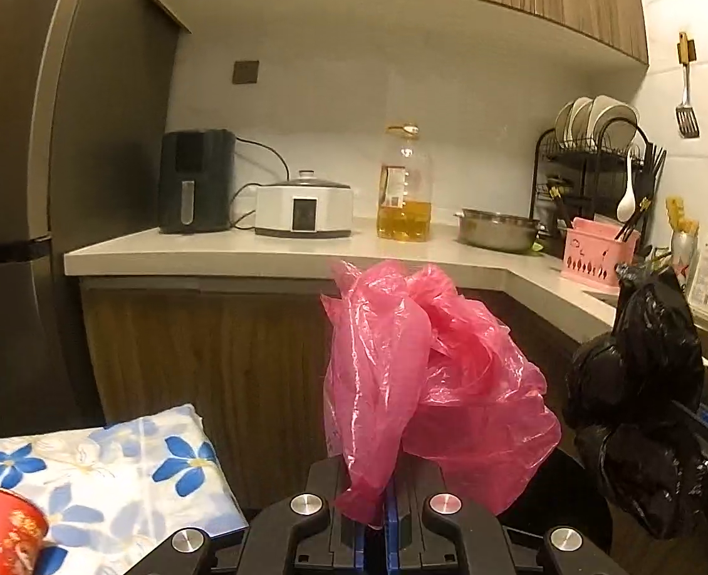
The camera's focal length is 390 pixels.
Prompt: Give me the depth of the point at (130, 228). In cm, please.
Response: ~101.2 centimeters

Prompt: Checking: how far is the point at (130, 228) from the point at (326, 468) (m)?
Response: ~1.163 meters

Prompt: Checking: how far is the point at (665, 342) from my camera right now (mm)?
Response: ~98 millimeters

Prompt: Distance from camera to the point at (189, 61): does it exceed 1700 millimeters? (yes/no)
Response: no

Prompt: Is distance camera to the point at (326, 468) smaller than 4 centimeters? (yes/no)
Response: no

